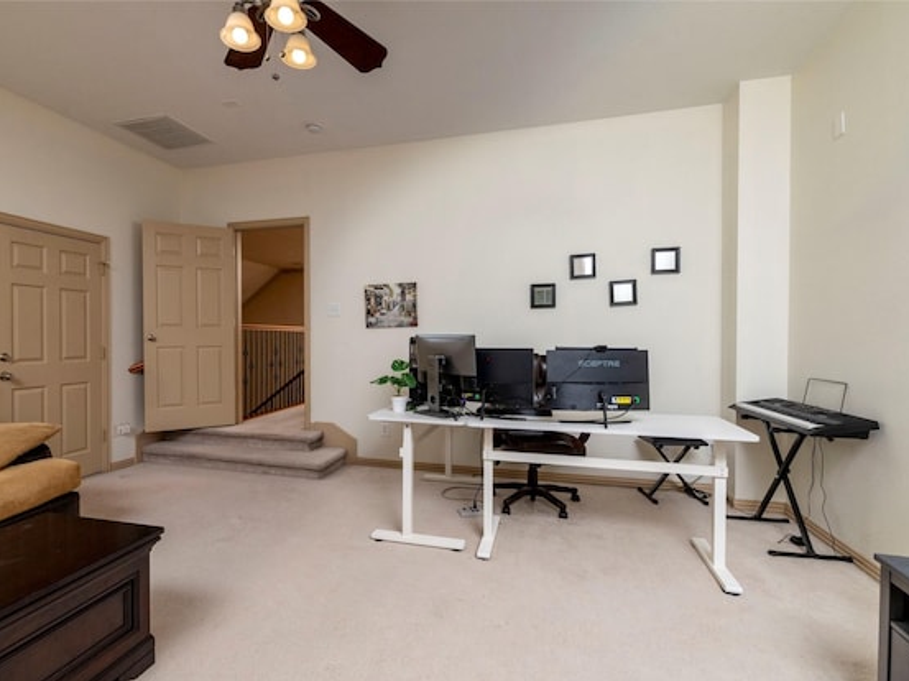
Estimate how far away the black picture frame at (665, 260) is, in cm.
339.3
